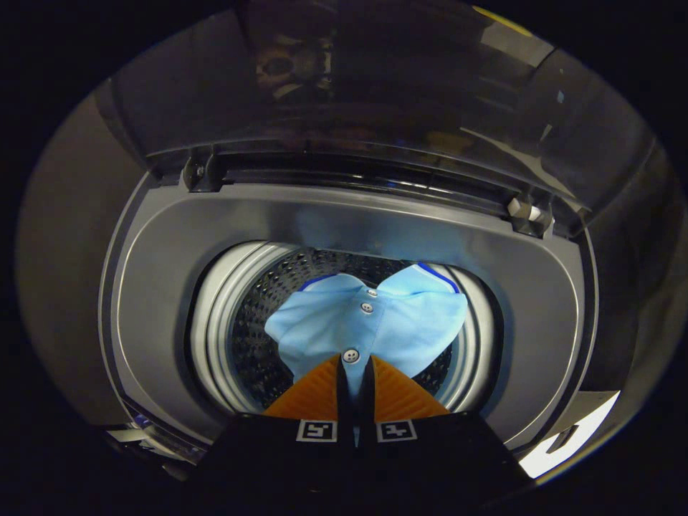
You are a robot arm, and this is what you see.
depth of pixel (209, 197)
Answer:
0.141m.
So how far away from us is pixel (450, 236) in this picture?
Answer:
0.138m.
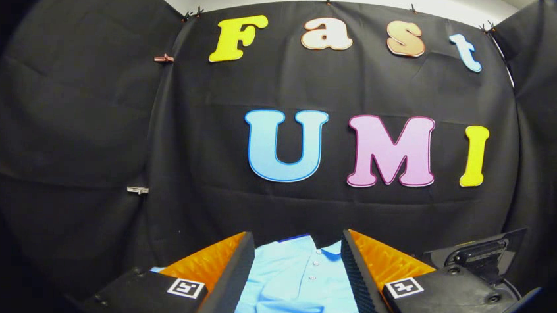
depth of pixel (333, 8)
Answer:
0.841m.
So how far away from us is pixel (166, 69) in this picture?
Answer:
0.951m.
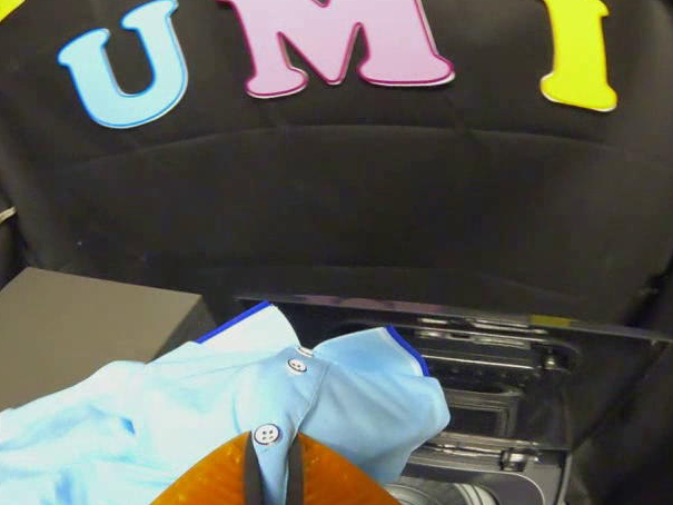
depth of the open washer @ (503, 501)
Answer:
0.309m.
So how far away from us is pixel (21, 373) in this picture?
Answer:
0.259m.
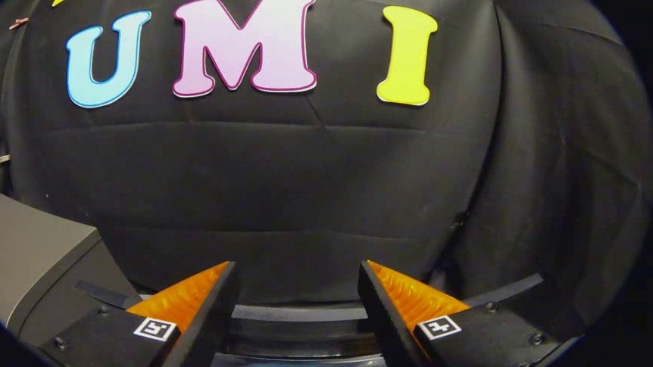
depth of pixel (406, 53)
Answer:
0.535m.
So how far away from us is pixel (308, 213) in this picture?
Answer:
0.684m.
